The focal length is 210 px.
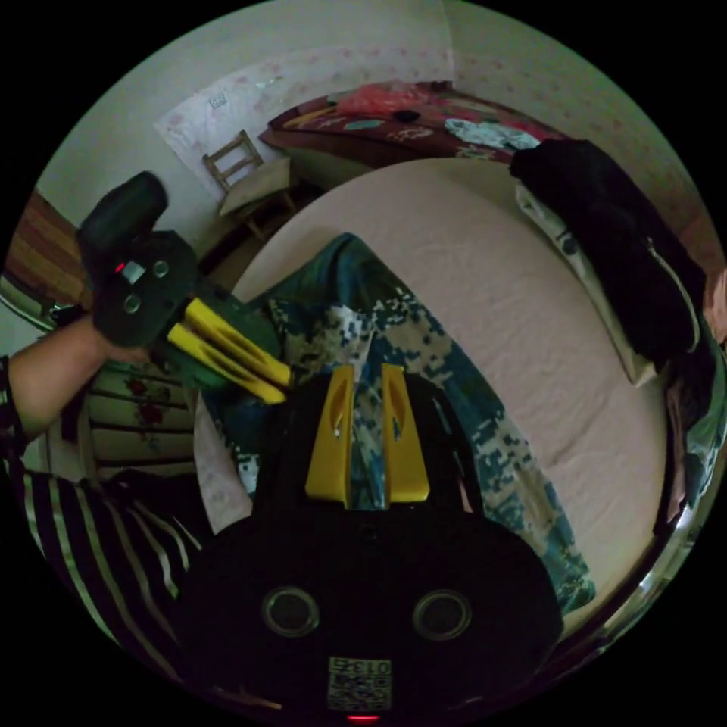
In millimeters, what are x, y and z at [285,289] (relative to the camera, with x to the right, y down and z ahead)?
(-116, -115, 286)

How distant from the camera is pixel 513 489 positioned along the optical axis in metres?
0.18

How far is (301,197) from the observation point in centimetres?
144.4

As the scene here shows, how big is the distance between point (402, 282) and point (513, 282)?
165mm

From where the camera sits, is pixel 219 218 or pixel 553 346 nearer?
pixel 553 346

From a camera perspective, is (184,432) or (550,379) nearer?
(550,379)

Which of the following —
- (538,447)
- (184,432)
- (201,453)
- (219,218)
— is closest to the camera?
(538,447)

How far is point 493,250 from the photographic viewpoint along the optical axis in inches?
10.16

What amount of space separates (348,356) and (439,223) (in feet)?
0.87

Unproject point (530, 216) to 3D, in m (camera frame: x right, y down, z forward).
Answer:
(0.280, -0.258, 0.235)

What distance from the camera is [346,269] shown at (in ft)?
0.88

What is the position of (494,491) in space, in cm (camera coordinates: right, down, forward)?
(14.4, 13.8, 18.8)

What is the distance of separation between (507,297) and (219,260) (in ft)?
7.26

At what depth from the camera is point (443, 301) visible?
253mm

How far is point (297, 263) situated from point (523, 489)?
1.453ft

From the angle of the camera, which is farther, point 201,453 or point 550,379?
point 201,453

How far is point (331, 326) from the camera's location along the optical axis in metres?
0.24

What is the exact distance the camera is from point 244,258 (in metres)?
1.49

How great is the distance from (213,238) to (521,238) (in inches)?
84.88

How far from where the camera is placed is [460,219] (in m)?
0.28

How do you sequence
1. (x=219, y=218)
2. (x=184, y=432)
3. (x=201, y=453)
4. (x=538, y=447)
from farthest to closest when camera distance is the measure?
(x=219, y=218), (x=184, y=432), (x=201, y=453), (x=538, y=447)

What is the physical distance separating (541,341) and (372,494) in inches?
11.08

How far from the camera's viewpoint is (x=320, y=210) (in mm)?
337
